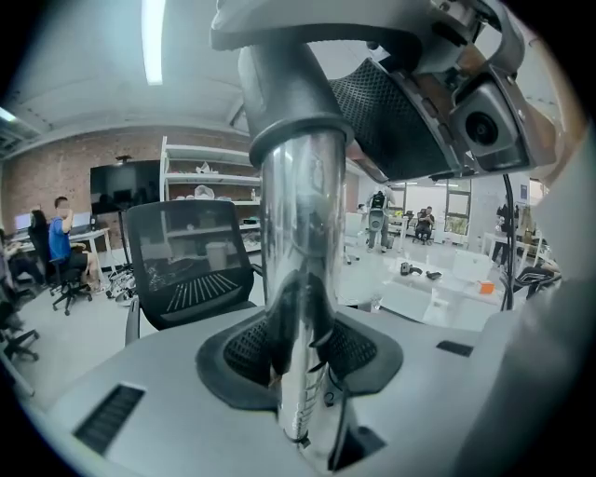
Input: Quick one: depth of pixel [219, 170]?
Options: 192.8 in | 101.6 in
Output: 101.6 in
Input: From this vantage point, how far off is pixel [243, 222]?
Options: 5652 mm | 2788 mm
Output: 2788 mm
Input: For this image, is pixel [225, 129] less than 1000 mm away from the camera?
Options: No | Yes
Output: No
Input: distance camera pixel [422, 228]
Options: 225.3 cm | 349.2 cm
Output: 349.2 cm
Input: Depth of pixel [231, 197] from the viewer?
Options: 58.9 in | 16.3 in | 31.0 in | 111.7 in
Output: 111.7 in
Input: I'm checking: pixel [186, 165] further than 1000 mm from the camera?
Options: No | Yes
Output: Yes
